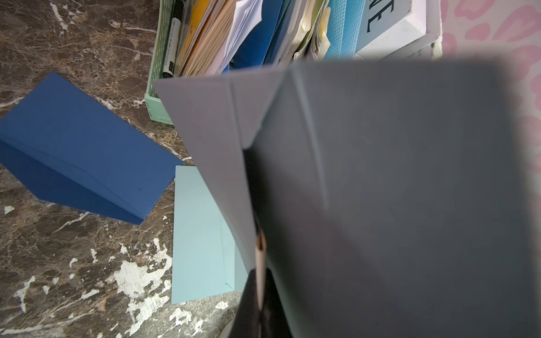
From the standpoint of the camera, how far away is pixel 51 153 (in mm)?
265

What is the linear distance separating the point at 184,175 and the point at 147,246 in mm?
122

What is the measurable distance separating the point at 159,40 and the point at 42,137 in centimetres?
21.1

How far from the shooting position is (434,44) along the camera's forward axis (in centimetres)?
23.8

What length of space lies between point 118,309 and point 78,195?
0.569 ft

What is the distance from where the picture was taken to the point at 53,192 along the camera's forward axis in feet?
0.858

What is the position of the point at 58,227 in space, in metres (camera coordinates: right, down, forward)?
(-0.304, 0.078, 0.264)

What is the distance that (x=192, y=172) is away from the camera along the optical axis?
351 millimetres

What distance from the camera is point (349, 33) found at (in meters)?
0.196

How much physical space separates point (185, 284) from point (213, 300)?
0.063 meters

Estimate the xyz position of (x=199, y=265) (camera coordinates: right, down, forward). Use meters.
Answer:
(-0.128, 0.162, 0.346)

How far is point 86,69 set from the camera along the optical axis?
292mm

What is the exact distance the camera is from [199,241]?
349 millimetres

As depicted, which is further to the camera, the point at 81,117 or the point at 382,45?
the point at 81,117

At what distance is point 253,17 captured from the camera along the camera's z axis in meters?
0.145

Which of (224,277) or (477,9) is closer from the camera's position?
(224,277)

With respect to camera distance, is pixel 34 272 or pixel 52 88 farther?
pixel 52 88
